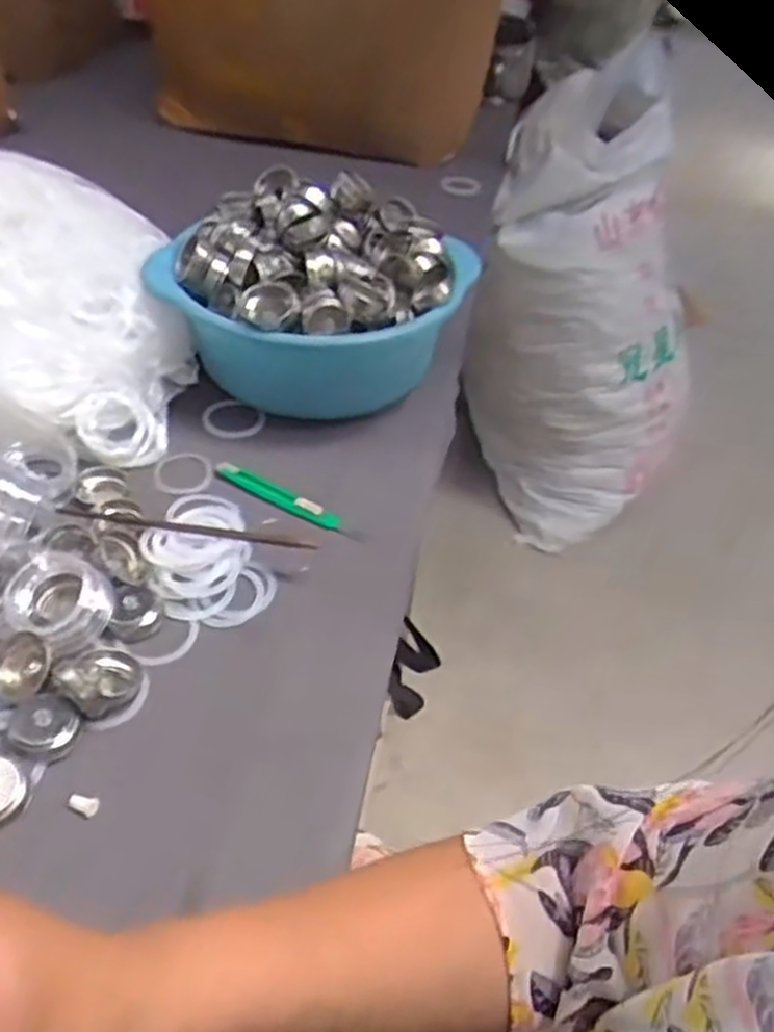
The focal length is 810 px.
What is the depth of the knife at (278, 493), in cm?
69.6
